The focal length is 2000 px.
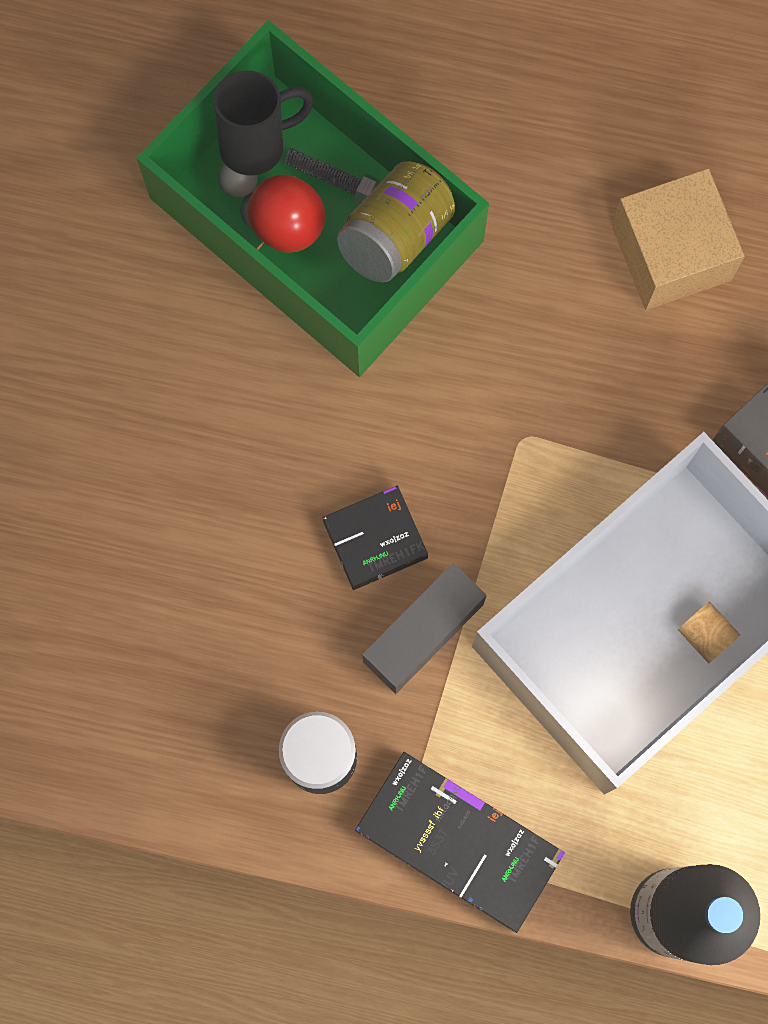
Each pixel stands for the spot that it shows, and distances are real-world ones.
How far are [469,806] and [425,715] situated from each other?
11.1cm

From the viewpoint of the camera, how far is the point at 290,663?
6.733 feet

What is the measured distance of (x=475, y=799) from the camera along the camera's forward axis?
78.14 inches

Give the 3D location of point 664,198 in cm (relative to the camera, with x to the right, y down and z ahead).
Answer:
(28.8, -32.2, 205.8)

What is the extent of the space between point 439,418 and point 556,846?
458mm

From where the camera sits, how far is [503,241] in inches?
84.16

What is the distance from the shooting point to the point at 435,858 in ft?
6.48

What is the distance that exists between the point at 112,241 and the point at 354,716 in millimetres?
569

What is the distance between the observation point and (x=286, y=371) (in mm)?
2111

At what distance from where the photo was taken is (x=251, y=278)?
2100 mm

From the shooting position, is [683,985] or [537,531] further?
[683,985]

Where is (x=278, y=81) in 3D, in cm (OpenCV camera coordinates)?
(-11.4, -46.6, 217.0)

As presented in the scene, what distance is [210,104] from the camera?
6.788 feet

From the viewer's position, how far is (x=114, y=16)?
218.7 cm

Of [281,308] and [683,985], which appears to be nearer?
[281,308]

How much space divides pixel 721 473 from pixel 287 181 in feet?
1.74

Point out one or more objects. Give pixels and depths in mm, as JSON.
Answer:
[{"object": "ball", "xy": [235, 182], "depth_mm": 2085}, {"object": "bolt", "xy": [332, 175], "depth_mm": 2124}]
